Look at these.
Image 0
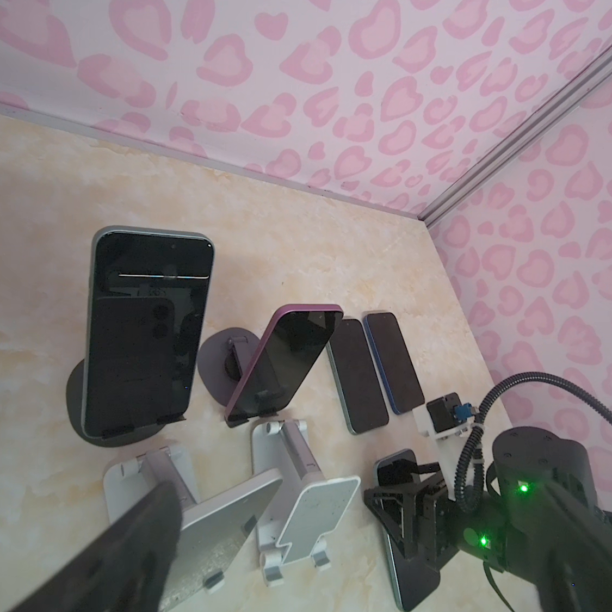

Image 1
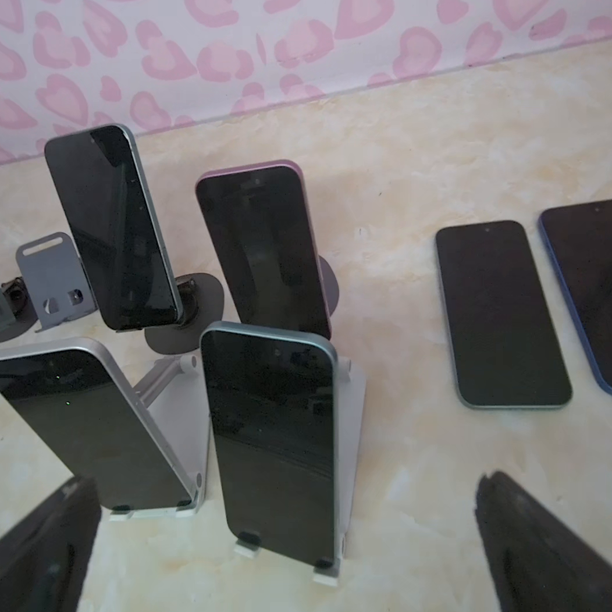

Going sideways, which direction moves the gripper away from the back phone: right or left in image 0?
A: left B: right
B
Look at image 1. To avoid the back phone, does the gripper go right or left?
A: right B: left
B
